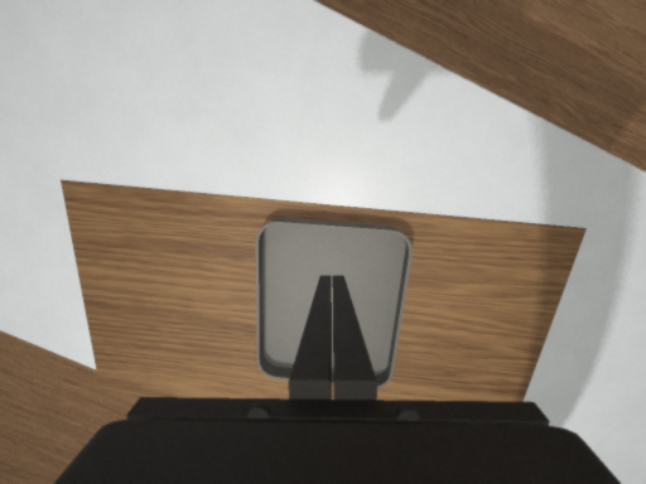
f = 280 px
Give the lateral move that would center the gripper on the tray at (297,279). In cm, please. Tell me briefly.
Looks like 4.4cm to the left.

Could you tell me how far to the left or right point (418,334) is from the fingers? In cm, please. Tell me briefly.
11.9cm to the right, approximately.

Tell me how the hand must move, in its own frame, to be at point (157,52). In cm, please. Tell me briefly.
Looks like 19.1cm to the left, 17.1cm up and 20.8cm forward.

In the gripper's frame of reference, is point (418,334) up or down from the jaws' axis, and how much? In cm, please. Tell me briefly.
Estimate: 16.8cm down.

